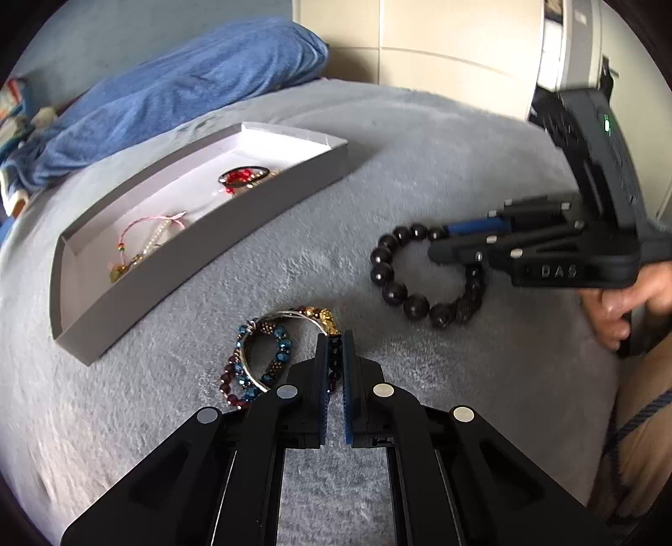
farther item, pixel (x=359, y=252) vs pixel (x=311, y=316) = pixel (x=359, y=252)
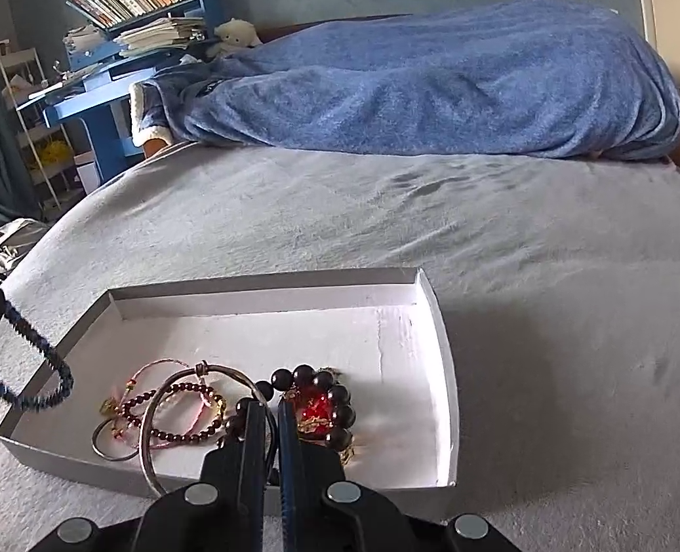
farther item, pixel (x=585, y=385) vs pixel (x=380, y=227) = pixel (x=380, y=227)
